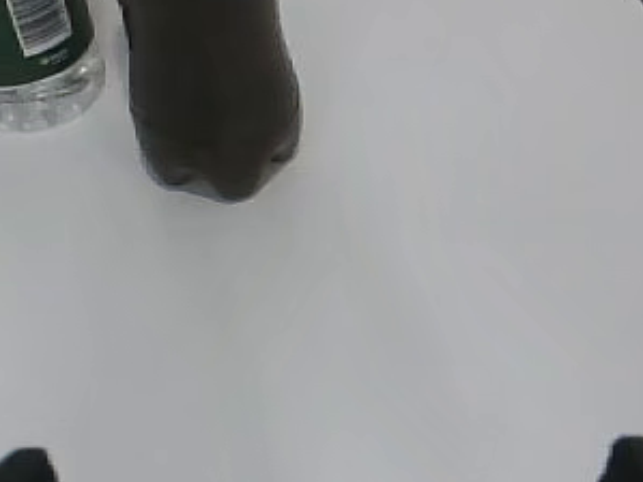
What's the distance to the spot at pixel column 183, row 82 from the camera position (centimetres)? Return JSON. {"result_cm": 30.0}
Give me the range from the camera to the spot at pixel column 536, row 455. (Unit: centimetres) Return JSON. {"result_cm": 29.0}
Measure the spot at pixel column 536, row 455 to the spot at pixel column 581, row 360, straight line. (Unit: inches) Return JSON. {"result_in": 1.4}
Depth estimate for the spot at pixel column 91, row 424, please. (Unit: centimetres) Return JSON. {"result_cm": 30.3}
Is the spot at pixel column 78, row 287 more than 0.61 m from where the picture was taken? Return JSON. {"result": false}
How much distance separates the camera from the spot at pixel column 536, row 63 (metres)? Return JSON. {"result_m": 0.399}
